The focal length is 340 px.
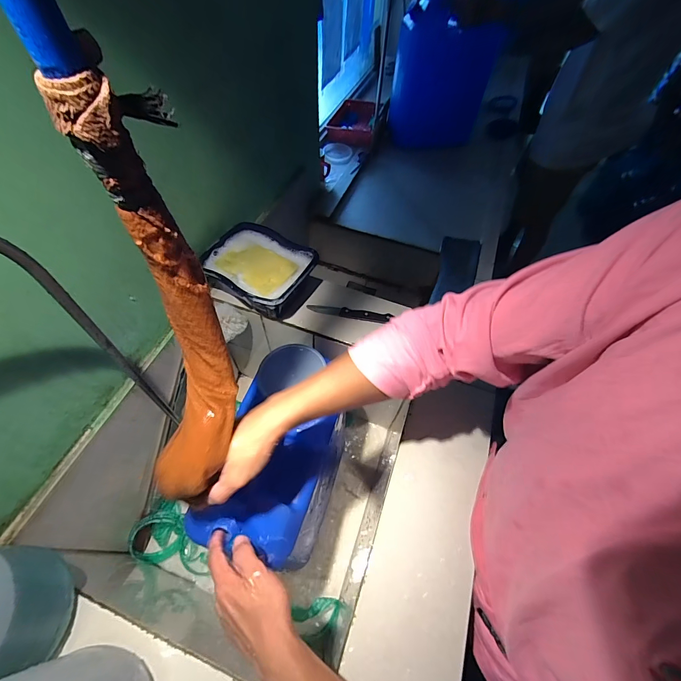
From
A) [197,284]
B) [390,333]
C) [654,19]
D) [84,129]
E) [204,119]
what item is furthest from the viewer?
[654,19]

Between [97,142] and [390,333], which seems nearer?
[97,142]

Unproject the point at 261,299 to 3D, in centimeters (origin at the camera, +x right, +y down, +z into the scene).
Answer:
(-14.2, -7.4, 60.7)

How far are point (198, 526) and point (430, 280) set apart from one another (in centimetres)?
99.7

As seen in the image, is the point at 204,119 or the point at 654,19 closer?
the point at 204,119

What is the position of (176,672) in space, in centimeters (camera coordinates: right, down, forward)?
(-19.2, 38.8, 39.5)

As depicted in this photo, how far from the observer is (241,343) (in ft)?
2.756

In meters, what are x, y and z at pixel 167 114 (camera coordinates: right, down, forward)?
(-0.100, -0.131, 0.196)

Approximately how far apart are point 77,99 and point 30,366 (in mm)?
415

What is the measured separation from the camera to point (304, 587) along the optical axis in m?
0.737

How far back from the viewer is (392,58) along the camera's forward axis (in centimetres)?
173.9

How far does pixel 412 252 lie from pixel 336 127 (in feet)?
2.234

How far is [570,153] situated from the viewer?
3.869ft

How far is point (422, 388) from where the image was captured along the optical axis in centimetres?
37.4

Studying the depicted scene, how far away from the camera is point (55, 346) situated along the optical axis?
0.450m

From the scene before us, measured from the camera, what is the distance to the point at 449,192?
5.147 feet

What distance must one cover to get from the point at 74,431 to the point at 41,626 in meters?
0.244

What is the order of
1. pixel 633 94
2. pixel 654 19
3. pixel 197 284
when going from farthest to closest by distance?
pixel 633 94
pixel 654 19
pixel 197 284

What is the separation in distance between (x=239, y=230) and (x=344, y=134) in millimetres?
913

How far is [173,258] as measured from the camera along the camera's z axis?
0.246m

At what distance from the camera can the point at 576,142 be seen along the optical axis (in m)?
1.131

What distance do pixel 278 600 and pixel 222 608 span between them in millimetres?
62

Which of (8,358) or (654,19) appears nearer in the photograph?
(8,358)
